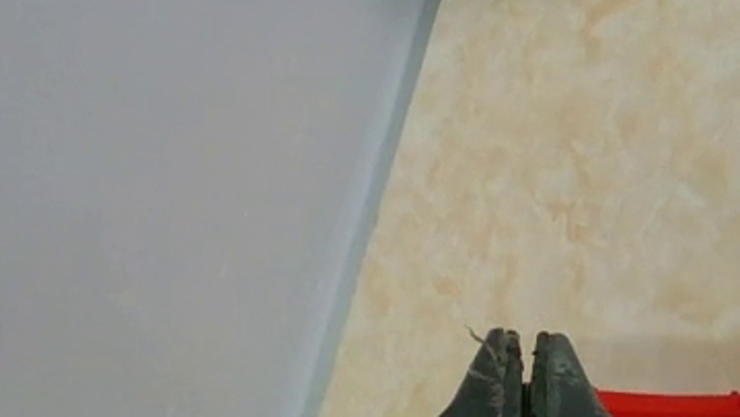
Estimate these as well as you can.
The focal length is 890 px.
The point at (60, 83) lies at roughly 551 mm from the camera.
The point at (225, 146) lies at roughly 633 mm from the camera.
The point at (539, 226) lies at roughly 591 mm from the camera.
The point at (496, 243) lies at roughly 609 mm from the camera.
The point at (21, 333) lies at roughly 529 mm from the camera.
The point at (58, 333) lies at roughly 544 mm from the camera.
